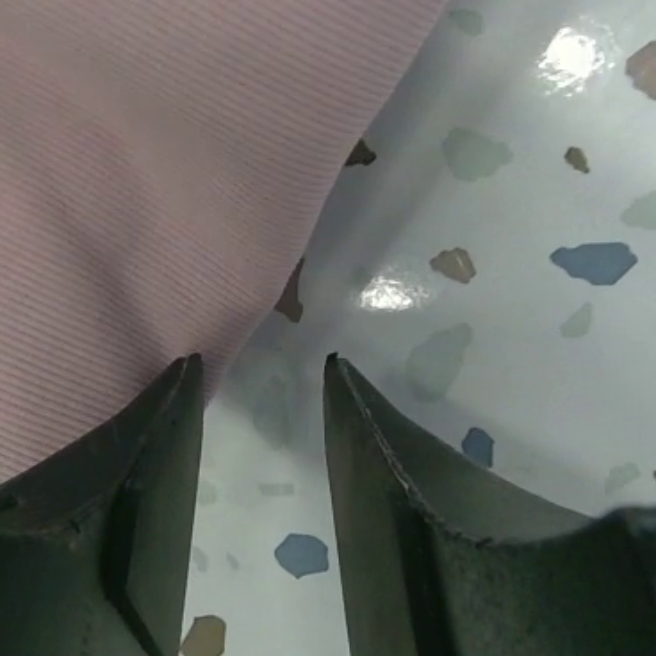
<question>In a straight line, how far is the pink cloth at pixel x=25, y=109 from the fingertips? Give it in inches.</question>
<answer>Something like 2.9 in.</answer>
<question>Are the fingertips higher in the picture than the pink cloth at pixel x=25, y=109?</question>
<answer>No.</answer>
